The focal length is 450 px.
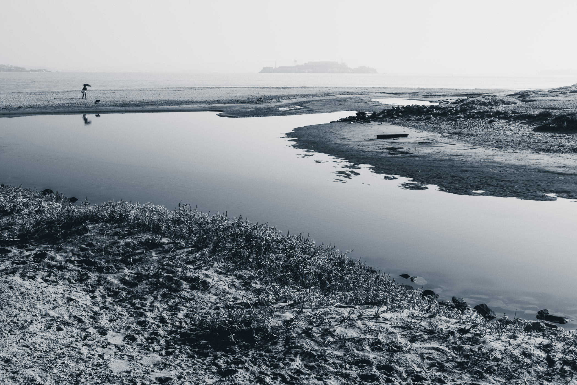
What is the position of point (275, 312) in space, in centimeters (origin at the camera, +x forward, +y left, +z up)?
(574, 16, -154)

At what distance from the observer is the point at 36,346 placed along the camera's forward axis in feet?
15.6

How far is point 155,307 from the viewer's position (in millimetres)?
5832

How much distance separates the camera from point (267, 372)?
457cm

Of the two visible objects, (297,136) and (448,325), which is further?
(297,136)

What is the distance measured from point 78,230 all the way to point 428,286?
6.29m

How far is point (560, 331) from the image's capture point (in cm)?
590

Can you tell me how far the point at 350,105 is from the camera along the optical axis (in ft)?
151

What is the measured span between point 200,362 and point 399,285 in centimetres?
397

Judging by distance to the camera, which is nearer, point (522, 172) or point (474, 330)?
point (474, 330)

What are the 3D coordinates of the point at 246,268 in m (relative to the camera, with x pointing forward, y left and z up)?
(7.25, 0.68, -1.23)

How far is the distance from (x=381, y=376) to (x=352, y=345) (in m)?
0.56

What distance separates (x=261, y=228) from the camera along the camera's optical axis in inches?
352

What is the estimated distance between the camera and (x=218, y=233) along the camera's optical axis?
8.40m

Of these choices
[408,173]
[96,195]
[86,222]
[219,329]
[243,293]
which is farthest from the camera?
[408,173]

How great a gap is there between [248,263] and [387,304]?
2.38m

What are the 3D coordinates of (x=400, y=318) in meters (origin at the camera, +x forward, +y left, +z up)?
(5.66, -1.41, -1.58)

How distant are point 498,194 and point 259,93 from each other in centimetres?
5616

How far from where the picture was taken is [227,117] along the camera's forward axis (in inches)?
1380

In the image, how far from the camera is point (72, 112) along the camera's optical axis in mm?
36656

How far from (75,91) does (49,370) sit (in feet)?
221

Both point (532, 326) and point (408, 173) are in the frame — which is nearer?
point (532, 326)

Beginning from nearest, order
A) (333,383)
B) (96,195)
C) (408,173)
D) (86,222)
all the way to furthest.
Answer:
1. (333,383)
2. (86,222)
3. (96,195)
4. (408,173)
